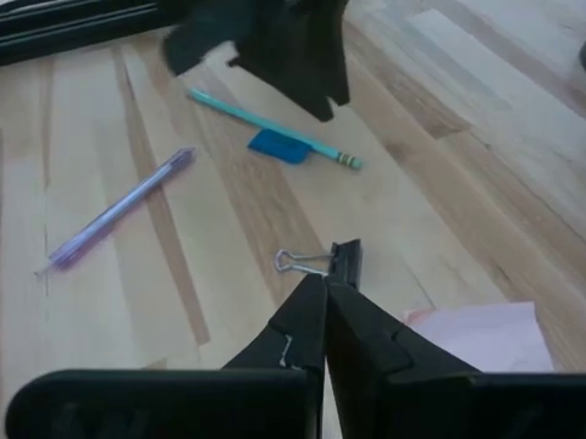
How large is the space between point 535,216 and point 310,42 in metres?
0.203

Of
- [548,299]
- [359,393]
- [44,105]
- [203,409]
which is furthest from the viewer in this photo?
[44,105]

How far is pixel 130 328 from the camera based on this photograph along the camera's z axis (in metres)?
0.239

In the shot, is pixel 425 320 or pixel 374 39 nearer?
pixel 425 320

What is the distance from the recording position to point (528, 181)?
0.996 ft

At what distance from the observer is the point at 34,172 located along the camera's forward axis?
319mm

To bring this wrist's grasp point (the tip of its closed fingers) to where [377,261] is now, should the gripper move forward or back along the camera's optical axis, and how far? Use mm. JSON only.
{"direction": "forward", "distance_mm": 155}

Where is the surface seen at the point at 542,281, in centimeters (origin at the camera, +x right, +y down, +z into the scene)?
(16.0, 4.0, 25.4)

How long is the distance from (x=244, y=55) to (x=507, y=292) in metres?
0.228

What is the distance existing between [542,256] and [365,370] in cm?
25.0

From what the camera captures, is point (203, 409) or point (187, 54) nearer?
point (203, 409)

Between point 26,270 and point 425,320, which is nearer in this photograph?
point 425,320

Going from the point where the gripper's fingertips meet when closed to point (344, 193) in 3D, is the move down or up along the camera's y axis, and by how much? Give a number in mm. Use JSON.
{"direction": "up", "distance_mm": 39}

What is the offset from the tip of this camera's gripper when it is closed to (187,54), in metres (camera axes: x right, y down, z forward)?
(-0.066, -0.110, 0.105)

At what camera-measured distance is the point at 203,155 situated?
12.84 inches

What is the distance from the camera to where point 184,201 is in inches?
11.70

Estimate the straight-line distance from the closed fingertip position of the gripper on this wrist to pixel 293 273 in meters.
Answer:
0.151

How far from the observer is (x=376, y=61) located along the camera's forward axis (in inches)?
15.86

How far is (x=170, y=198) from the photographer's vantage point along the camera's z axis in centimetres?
30.0

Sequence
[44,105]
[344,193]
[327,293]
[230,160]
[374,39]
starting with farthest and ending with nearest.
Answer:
1. [374,39]
2. [44,105]
3. [230,160]
4. [344,193]
5. [327,293]

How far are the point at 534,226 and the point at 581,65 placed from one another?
0.225m

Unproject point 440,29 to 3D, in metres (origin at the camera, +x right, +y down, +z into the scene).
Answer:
(0.162, -0.209, 0.436)

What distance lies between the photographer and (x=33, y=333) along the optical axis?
237 millimetres

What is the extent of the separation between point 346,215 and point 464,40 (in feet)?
0.891

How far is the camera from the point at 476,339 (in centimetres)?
22.3

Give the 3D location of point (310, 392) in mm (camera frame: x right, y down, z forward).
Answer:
(2, 16, 36)

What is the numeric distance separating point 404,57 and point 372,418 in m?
0.406
